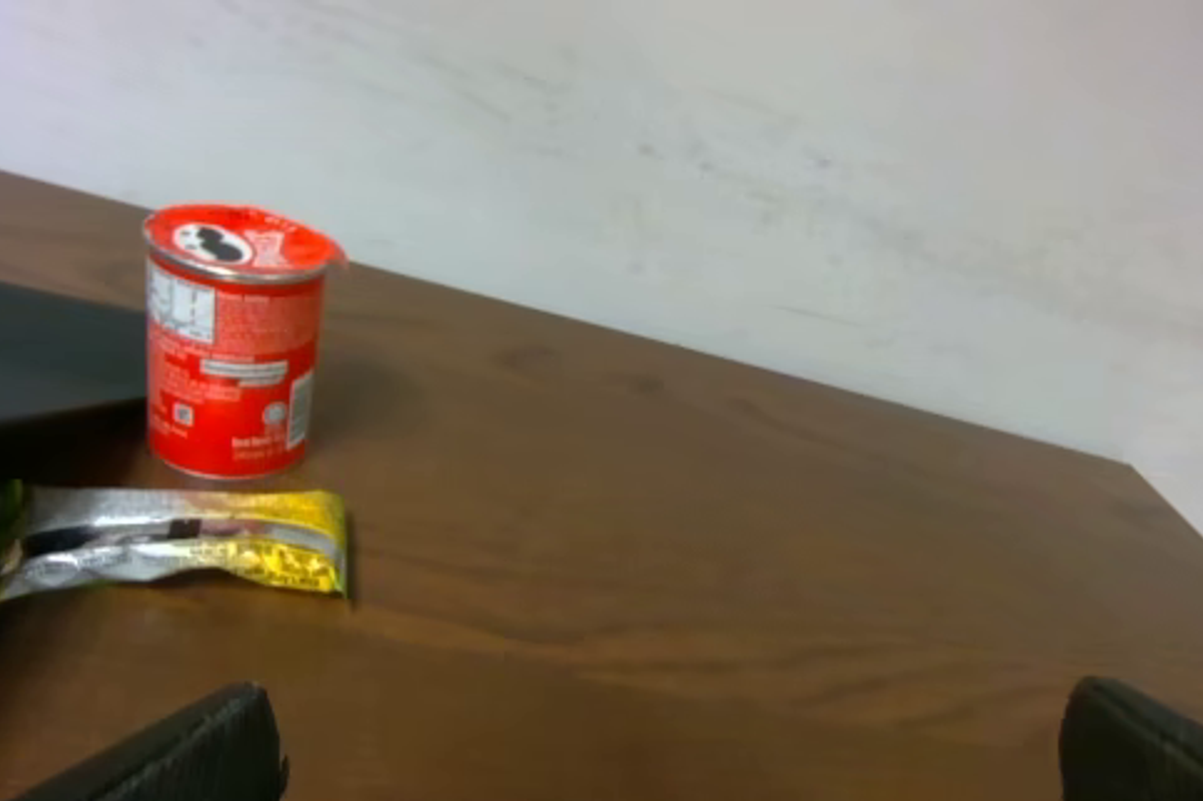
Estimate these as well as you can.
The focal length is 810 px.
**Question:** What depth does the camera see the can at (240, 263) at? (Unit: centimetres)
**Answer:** 31.9 centimetres.

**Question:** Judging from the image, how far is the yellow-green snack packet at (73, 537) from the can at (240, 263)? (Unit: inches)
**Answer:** 4.7 inches.

